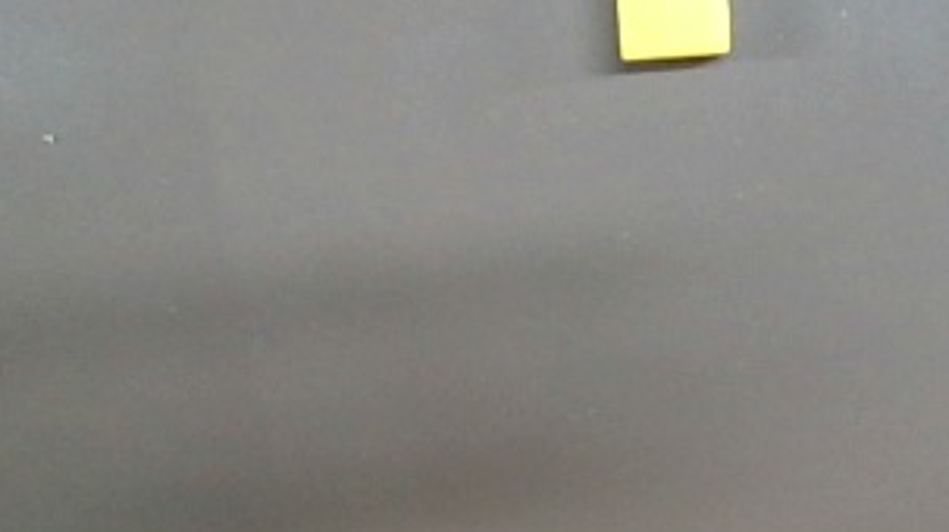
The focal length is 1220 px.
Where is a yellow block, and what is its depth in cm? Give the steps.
Position in the image: (674, 1)
Edge pixels: (615, 3), (731, 3)
Size in pixels = 731 - 615 = 116 px
Actual size ≈ 5.3 cm
Depth = focal length * actual size / size in pixels = 1220 * 5.3 / 116 = 55.7 cm
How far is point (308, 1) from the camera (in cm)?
58.9
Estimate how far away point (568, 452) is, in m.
0.645
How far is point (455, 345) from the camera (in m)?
0.633
